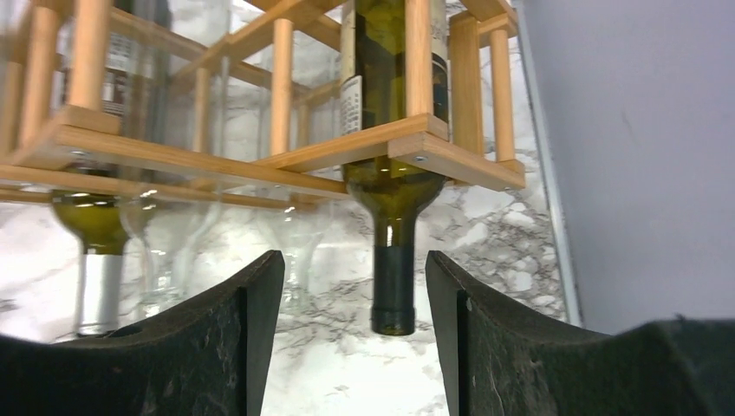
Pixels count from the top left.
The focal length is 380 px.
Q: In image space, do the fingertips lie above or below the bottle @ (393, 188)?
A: below
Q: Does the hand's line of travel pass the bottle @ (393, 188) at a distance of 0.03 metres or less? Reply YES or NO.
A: NO
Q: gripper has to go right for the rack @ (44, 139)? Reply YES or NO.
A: NO
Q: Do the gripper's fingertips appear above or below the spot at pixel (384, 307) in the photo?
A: above
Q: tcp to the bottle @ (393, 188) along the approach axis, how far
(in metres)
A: 0.079
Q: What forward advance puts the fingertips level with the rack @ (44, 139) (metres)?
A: 0.051
